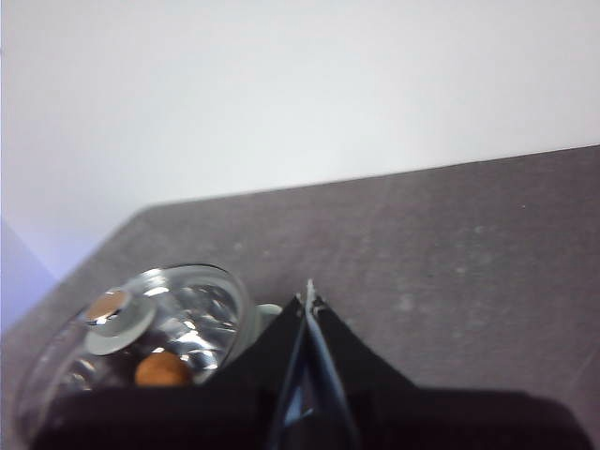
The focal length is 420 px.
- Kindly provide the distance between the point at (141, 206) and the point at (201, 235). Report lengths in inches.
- 13.3 inches
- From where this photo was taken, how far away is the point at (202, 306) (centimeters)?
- 52.0 centimeters
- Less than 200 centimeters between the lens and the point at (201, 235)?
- Yep
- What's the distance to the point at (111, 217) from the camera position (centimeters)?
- 119.3 centimeters
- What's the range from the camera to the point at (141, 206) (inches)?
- 44.6 inches
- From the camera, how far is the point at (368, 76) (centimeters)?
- 73.5 centimeters
